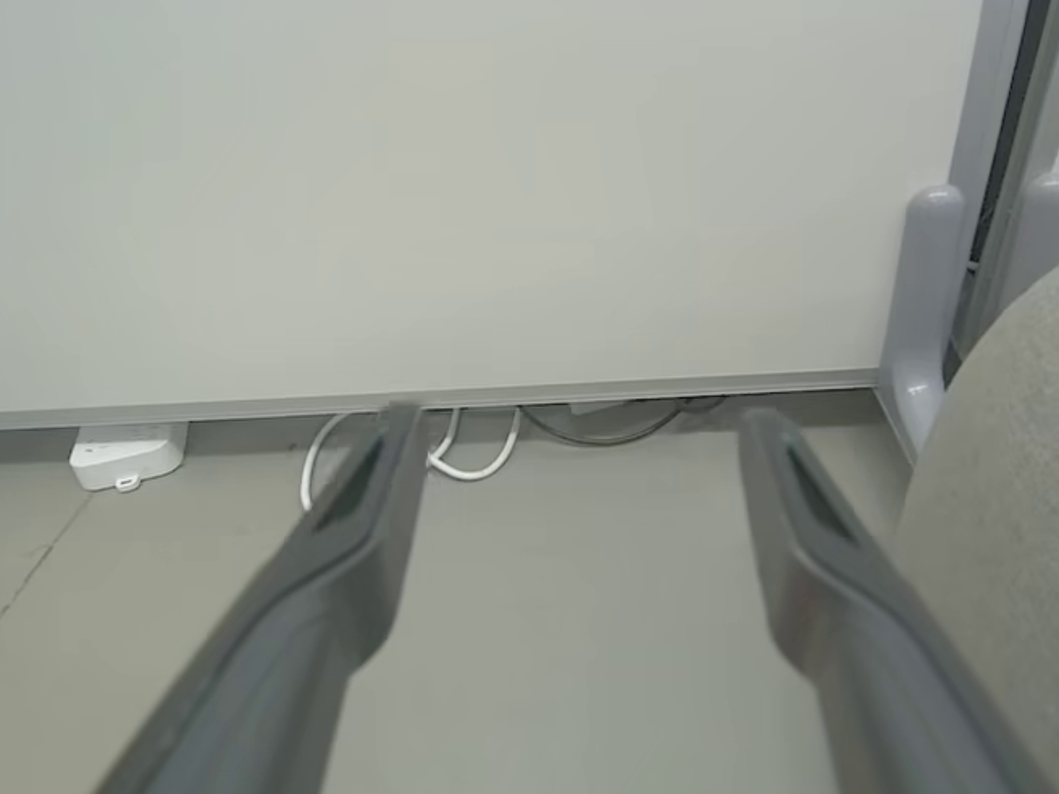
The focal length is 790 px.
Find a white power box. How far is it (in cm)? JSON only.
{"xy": [125, 455], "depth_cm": 72.7}
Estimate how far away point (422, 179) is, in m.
0.561
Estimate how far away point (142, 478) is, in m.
0.737
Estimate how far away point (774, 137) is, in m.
0.538
